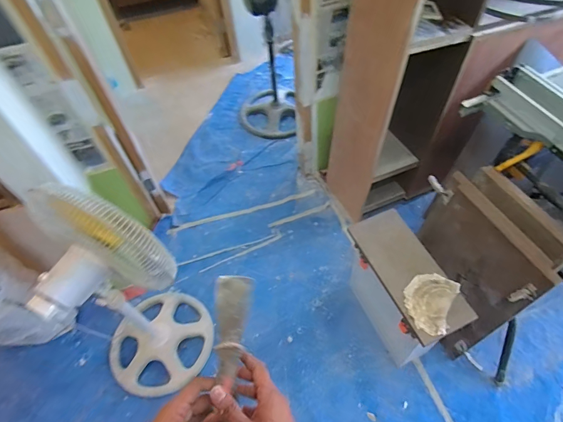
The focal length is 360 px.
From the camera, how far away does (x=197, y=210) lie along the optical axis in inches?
77.25

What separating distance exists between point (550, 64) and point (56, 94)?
1.684 m

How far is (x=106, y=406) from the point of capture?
141.4cm

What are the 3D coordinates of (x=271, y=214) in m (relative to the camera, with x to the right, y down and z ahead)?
(-0.050, 0.018, 1.907)

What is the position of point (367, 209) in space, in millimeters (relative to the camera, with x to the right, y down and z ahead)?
(433, -8, 1769)

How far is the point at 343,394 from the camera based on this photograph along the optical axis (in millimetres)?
1393

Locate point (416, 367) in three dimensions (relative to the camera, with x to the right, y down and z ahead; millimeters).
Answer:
(550, 636, 1416)

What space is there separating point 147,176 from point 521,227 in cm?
150.3

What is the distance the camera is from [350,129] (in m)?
1.588

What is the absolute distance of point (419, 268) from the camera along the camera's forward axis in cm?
118.9

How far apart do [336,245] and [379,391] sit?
2.180 feet

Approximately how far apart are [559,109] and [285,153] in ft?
4.818

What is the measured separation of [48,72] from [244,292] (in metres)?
1.061

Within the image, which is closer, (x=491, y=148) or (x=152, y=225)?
(x=491, y=148)

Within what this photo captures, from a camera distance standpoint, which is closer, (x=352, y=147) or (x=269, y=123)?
(x=352, y=147)

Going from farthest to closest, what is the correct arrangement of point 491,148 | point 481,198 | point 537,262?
point 491,148 > point 481,198 > point 537,262

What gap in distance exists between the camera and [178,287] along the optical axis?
1.665 m

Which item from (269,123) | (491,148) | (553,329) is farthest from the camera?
(269,123)

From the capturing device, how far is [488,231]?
108.4cm

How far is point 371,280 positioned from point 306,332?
0.368 m

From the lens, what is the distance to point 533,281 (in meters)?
0.989

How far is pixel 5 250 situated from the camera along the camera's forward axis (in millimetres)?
1460

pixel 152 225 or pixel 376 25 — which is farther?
pixel 152 225
